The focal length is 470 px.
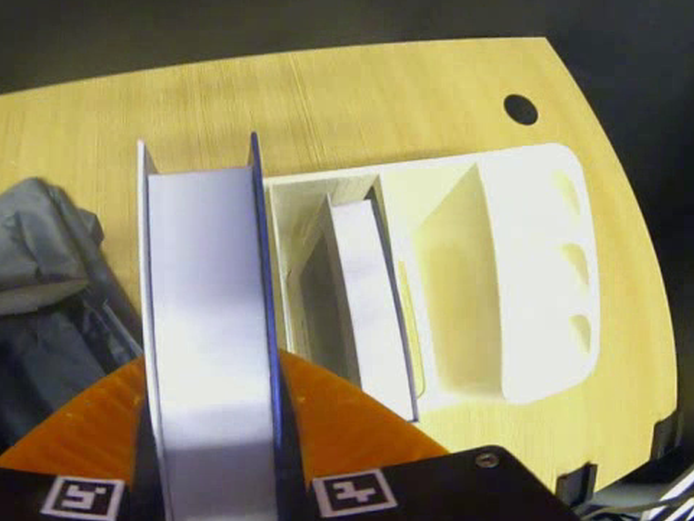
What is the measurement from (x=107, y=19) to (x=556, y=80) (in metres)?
0.681

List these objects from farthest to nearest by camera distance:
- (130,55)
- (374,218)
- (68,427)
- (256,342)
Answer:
(130,55) → (374,218) → (256,342) → (68,427)

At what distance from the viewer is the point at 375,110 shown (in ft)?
1.880

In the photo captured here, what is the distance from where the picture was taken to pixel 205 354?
11.8cm

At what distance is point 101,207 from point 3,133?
198mm

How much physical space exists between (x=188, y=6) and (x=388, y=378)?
0.460 m

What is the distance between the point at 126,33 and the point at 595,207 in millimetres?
677

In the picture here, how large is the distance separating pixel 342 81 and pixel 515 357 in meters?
0.443

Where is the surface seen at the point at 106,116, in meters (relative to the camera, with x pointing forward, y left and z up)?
(0.500, 0.305, 0.206)

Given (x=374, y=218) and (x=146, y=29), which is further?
(x=146, y=29)

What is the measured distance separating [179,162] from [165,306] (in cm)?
43.9

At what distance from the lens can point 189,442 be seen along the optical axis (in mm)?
110

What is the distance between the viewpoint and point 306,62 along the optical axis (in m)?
0.575

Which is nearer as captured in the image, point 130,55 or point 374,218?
point 374,218

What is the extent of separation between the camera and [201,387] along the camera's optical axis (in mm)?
115

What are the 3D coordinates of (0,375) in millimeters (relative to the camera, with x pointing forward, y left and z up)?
(368, 338, -160)

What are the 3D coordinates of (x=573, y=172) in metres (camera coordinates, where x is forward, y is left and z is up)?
(0.384, -0.215, 0.076)

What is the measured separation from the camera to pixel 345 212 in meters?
0.286

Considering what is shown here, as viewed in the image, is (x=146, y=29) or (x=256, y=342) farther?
(x=146, y=29)

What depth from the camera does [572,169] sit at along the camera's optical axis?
0.384 metres

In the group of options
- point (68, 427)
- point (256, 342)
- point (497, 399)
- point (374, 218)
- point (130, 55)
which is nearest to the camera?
point (68, 427)

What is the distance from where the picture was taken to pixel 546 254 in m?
0.382

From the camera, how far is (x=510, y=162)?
14.64 inches
